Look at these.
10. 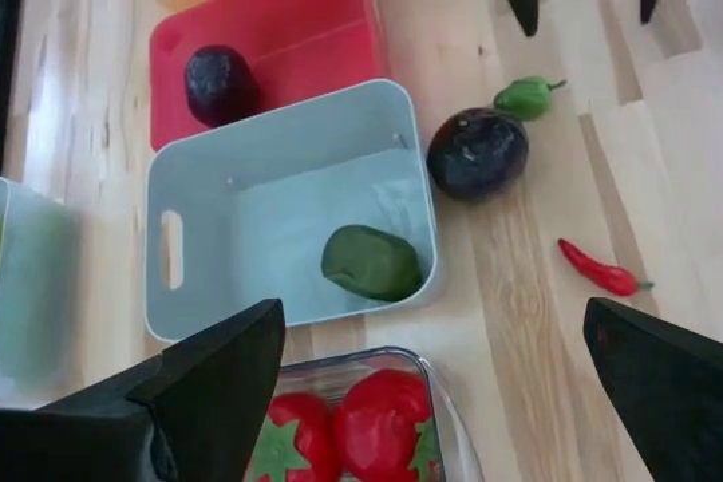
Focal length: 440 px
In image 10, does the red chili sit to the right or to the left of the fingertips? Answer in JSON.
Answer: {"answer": "right"}
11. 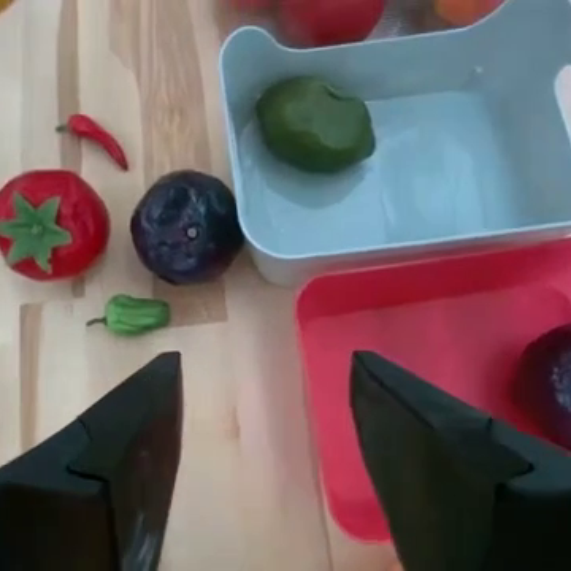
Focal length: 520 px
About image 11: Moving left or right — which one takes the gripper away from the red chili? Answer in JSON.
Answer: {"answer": "right"}
